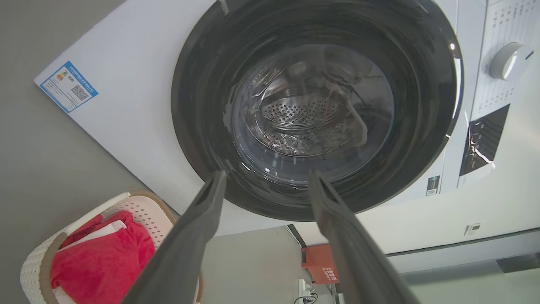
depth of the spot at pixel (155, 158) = 45.8cm
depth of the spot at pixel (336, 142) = 43.7cm
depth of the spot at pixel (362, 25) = 27.1cm
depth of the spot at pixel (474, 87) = 32.4cm
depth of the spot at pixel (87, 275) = 31.0cm
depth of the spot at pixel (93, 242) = 33.8cm
